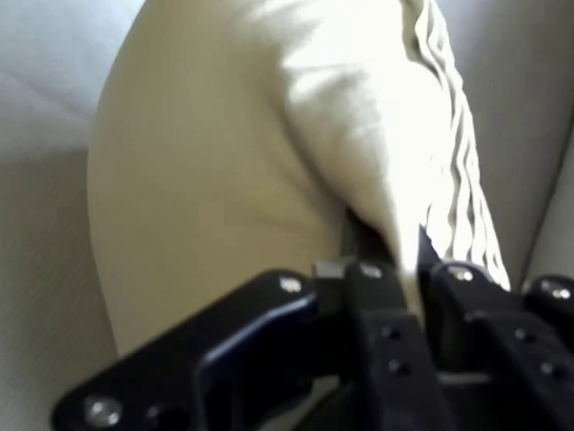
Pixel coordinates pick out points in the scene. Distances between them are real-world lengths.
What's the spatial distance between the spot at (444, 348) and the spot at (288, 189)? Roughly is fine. 5 cm
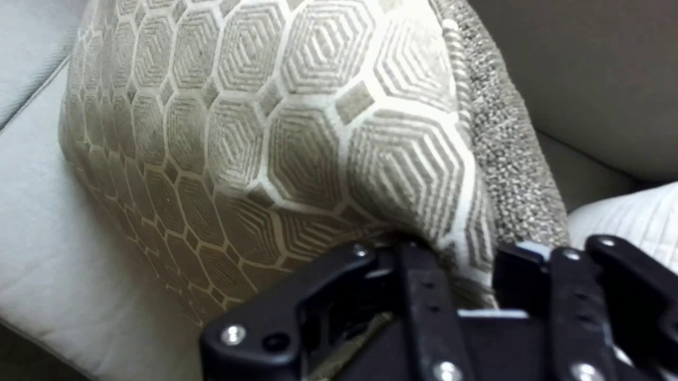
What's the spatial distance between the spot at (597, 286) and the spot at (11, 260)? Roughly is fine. 65 cm
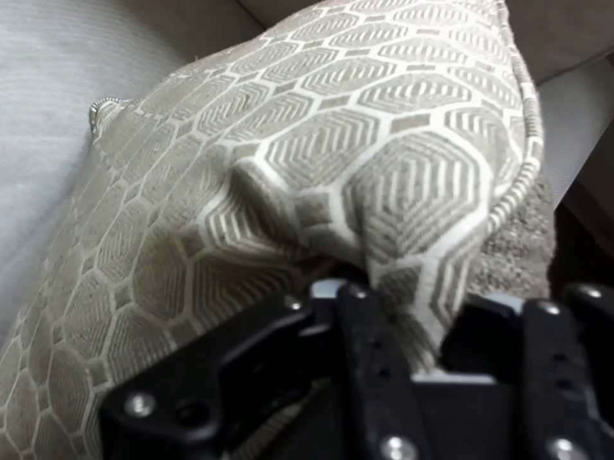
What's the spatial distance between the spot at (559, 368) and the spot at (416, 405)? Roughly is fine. 3 cm
